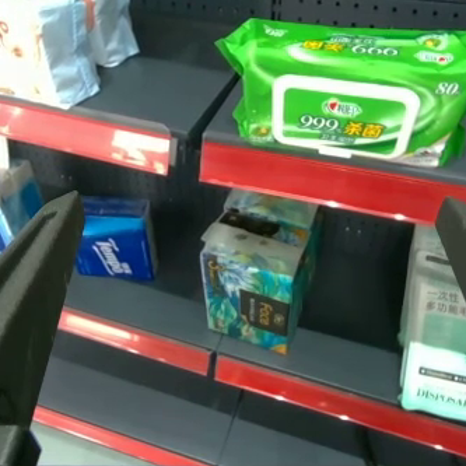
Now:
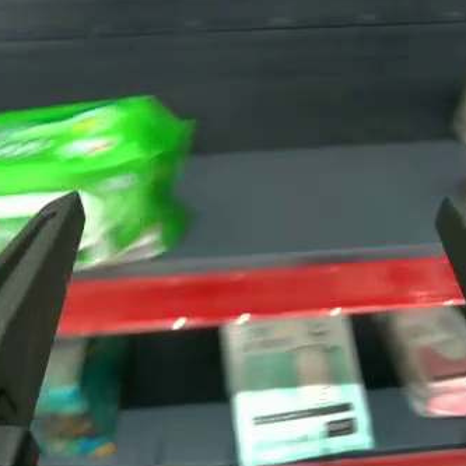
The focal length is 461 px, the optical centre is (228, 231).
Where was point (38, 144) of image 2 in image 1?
[394, 50]
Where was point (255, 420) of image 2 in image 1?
[422, 370]
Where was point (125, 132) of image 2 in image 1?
[462, 52]
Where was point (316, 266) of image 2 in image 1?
out of view
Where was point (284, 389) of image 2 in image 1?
[457, 353]
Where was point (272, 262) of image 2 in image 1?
out of view
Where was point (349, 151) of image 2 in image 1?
out of view
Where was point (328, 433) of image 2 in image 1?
out of view
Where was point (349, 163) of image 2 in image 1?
out of view
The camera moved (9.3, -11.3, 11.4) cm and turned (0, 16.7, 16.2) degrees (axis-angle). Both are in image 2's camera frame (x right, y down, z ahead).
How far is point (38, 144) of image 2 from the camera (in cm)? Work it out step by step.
In image 1: (394, 50)
Lens distortion: small
With the camera's turn undone = (394, 50) rotated by (0, -16.7, -16.2) degrees = (201, 39)
Parallax in x = 201 - 38 = 163 px
Pixels from centre = 201 - 228 = -27 px
Depth = (focal length · move right - pixels from centre · move ahead) / parallax = (461 · 9.3 - (-27) · 11.4) / 163 = (4287.3 - (-307.8)) / 163 = 4595.1 / 163 = 28.2 cm
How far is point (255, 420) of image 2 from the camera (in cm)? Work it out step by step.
In image 1: (422, 370)
Lens distortion: small
With the camera's turn undone = (422, 370) rotated by (0, -16.7, -16.2) degrees = (307, 322)
Parallax in y = 322 - 420 = -98 px
Pixels from centre = 322 - 231 = 91 px
Depth = (focal length · move down - pixels from centre · move ahead) / parallax = (461 · (-11.3) - 91 · 11.4) / (-98) = (-5209.3 - 1037.4) / (-98) = -6246.7 / (-98) = 63.7 cm
